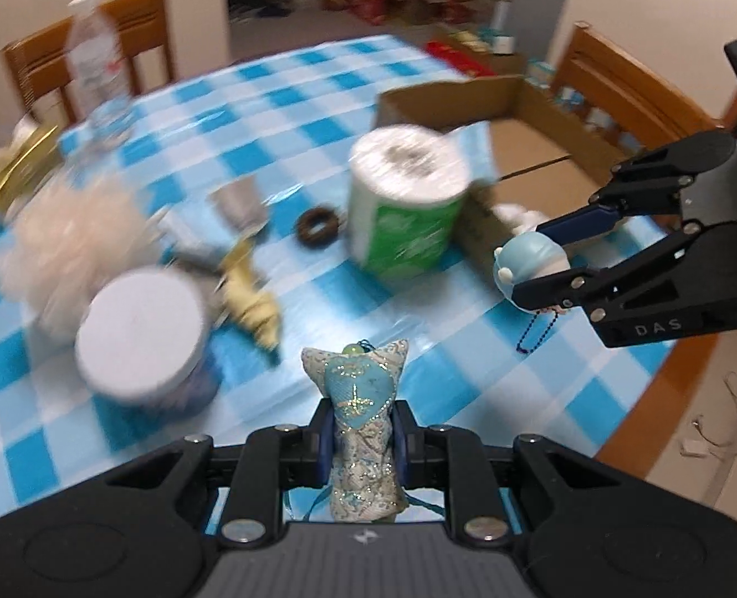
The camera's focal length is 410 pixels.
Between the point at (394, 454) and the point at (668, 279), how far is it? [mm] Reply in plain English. Measured point to point, the point at (668, 279) and the point at (394, 454) are 125 millimetres apart.
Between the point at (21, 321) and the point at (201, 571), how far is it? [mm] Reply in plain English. Measured point to point, the point at (201, 571) and the point at (21, 321) are 417 millimetres apart.
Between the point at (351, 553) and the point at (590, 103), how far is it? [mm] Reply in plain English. Measured point to point, the point at (590, 103) and the point at (351, 553) are 950 millimetres apart.
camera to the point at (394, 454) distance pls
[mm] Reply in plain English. From where the picture was taken, the point at (394, 454) is about 122 millimetres away.
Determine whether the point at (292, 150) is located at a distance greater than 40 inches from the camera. no
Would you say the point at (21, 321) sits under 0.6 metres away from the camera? yes
